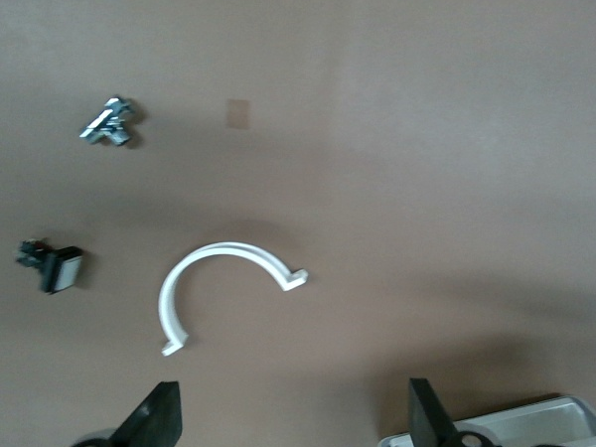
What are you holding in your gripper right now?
Nothing

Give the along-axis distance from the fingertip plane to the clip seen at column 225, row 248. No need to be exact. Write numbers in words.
two hundred seventy-six millimetres

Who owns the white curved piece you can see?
Can't tell from the photo

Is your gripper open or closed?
My gripper is open, with its two fingers spread apart.

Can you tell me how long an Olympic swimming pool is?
An Olympic swimming pool is 50 metres long.

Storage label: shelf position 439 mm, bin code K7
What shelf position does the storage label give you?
The label gives a shelf position of 439 mm.

